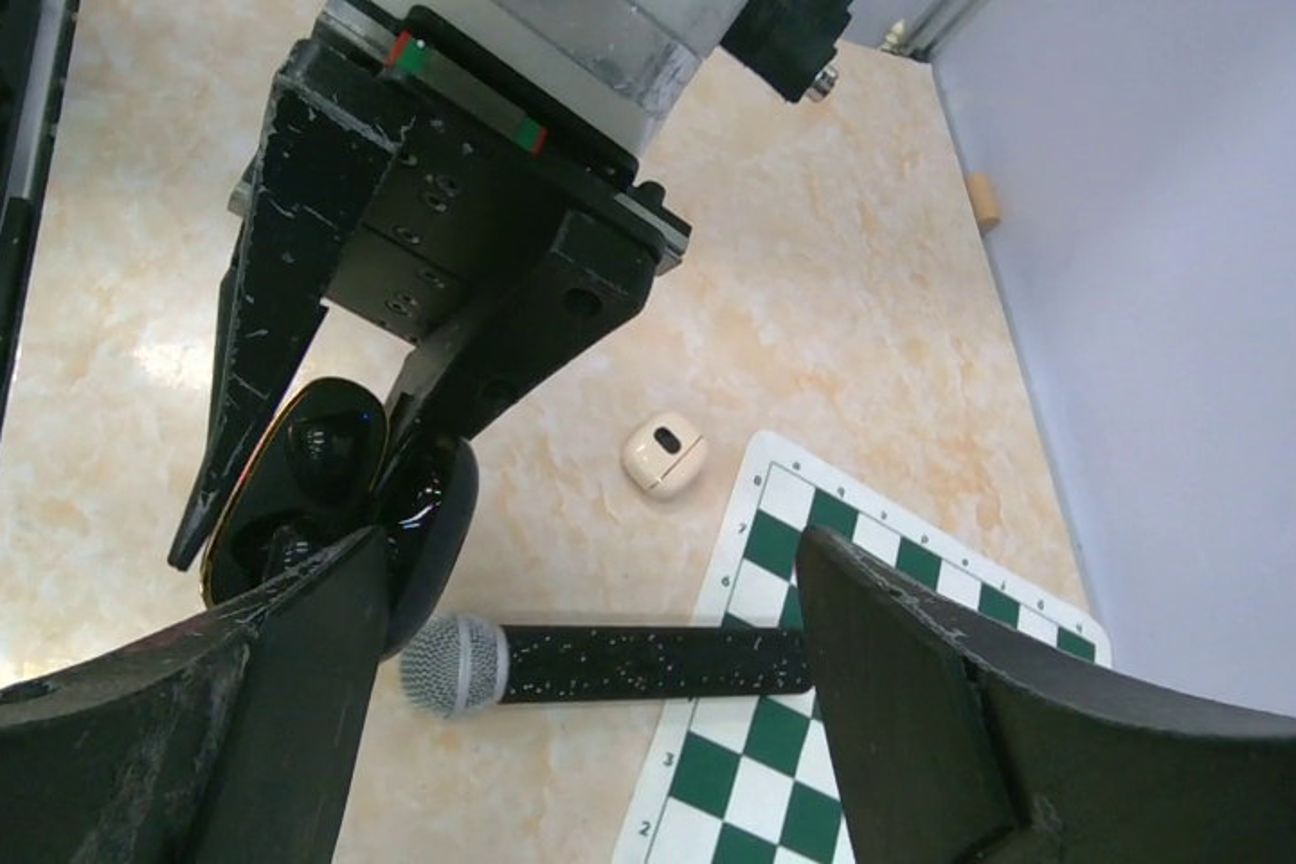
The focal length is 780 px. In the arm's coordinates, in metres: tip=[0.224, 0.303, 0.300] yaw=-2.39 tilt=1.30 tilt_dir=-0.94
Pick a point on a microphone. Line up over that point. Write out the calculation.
Microphone: at (477, 665)
Going straight down, the gripper lands at: (376, 684)
Gap right in the picture: about 0.039 m
Gap up in the picture: about 0.006 m
Picture right, in the arm's axes = (cos(yaw), sin(yaw)) = (cos(-2.39), sin(-2.39)) = (-0.731, -0.683)
Picture up, in the arm's axes = (-sin(yaw), cos(yaw)) = (0.683, -0.731)
Move = gap right * picture right + gap up * picture up = 0.039 * (-0.731, -0.683) + 0.006 * (0.683, -0.731) = (-0.024, -0.031) m
Target = tip + move = (0.224, 0.303) + (-0.024, -0.031) = (0.200, 0.272) m
Distance to move = sqrt((-0.024)^2 + (-0.031)^2) = 0.039 m
Lined up before the move (within 0.02 m)? 0.039 >= 0.02, so no
